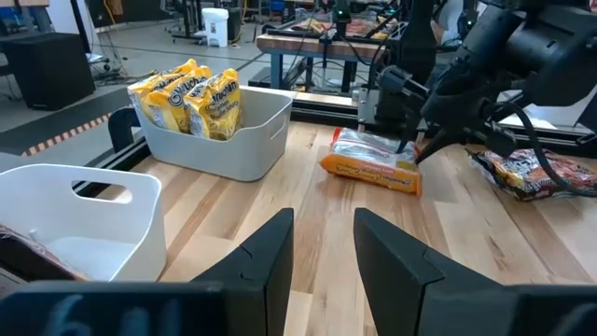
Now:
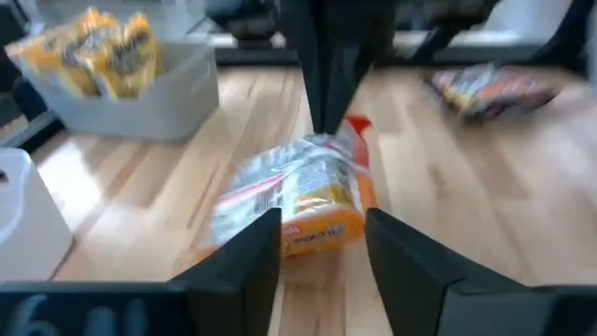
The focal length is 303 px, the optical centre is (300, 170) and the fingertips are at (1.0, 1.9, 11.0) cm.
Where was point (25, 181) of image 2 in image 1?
[156, 203]
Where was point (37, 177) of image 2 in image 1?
[160, 201]
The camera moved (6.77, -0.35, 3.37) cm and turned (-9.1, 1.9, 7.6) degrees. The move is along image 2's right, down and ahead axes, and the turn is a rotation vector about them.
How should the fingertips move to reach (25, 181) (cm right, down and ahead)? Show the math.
Match in image 1: (156, 203)
Lens distortion: small
Corrected for the turn = (156, 203) rotated by (9.1, -1.9, -7.6) degrees = (147, 175)
Disparity in x = 147 − 25 = 122 px
Pixels from centre = 147 − 300 = -153 px
Depth = (focal length × move right − pixels from centre × move ahead) ÷ disparity = (303 × 6.77 − (-153) × 3.37) ÷ 122 = (2051.31 − (-515.61)) ÷ 122 = 2566.92 ÷ 122 = 21.0 cm
Right of the camera ≈ -19.3 cm
Down from the camera ≈ 0.8 cm
Offset = (right, down, depth) − fingertips = (-19.3, 0.8, 21.0) − (1.0, 1.9, 11.0) = (-20.3, -1.1, 10.0) cm
Between the fingers? no
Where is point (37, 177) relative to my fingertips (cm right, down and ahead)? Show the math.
Match in image 1: (160, 201)
Lens distortion: small
Corrected for the turn = (160, 201) rotated by (9.1, -1.9, -7.6) degrees = (151, 172)
Disparity in x = 151 − 37 = 114 px
Pixels from centre = 151 − 300 = -149 px
Depth = (focal length × move right − pixels from centre × move ahead) ÷ disparity = (303 × 6.77 − (-149) × 3.37) ÷ 114 = (2051.31 − (-502.13)) ÷ 114 = 2553.44 ÷ 114 = 22.4 cm
Right of the camera ≈ -19.7 cm
Down from the camera ≈ 0.5 cm
Offset = (right, down, depth) − fingertips = (-19.7, 0.5, 22.4) − (1.0, 1.9, 11.0) = (-20.7, -1.4, 11.4) cm
Between the fingers? no
